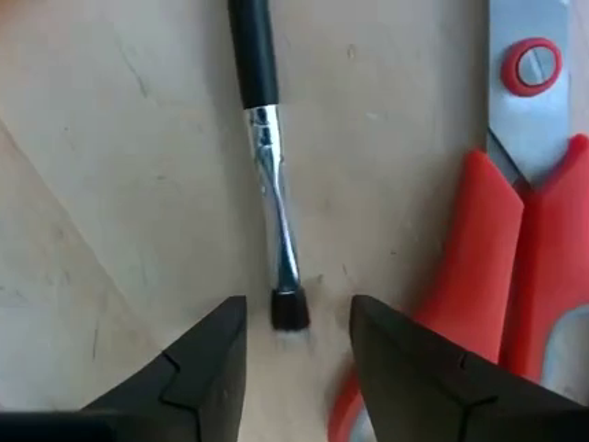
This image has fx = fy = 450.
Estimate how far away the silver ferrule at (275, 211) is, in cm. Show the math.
Physical size ~ 4.2 cm
Edge pixels: (261, 107), (286, 293)
Size in pixels = sqrt((286 - 261)**2 + (293 - 107)**2) = 188 px
Distance = focal length * physical size / size in pixels = 450 * 4.2 / 188 = 10.1 cm
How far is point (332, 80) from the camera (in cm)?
9.3
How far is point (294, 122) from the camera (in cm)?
9.5
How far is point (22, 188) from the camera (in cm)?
9.9
